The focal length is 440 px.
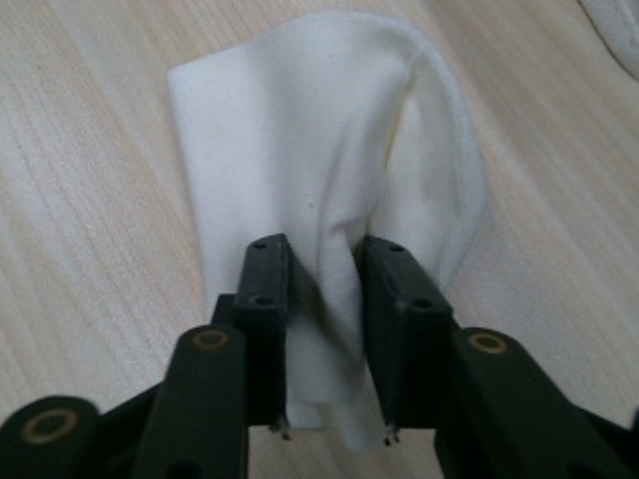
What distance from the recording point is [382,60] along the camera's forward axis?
0.084m

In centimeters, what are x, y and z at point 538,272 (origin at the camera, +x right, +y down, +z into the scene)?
(5.8, 0.9, 12.1)

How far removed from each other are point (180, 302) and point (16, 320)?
43 millimetres

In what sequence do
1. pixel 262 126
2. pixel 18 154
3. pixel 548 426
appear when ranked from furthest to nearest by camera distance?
1. pixel 18 154
2. pixel 262 126
3. pixel 548 426

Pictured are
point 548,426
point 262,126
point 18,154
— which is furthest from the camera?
point 18,154

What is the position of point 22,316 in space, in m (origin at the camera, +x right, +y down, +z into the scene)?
(-0.078, 0.020, 0.107)

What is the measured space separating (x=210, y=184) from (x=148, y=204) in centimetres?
2.7

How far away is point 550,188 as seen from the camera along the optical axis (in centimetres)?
12.3

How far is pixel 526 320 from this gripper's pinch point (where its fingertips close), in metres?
0.058

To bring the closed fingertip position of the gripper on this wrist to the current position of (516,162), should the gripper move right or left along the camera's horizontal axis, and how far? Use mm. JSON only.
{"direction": "right", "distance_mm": 54}

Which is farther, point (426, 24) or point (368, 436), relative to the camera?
point (426, 24)

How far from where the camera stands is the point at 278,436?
0.110 m

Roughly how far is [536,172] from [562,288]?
1.25 inches

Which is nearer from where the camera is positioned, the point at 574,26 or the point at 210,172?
the point at 210,172

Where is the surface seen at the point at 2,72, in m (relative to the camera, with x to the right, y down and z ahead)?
(-0.087, -0.046, 0.111)

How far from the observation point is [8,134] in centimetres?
11.0

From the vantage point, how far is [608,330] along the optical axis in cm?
12.1

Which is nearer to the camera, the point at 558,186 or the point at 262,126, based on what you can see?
the point at 262,126

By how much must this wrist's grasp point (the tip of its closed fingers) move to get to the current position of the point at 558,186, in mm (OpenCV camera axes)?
(65, -21, 10)

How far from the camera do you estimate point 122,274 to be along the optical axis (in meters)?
0.110

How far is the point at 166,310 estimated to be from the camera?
110mm

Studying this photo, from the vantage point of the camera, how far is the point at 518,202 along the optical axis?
12.2 centimetres

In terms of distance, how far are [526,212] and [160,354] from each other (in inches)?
4.09

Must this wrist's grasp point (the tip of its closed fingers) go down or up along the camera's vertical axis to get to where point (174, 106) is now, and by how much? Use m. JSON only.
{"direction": "up", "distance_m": 0.042}

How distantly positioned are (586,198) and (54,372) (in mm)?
148

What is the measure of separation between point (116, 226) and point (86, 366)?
0.122ft

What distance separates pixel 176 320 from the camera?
11.1cm
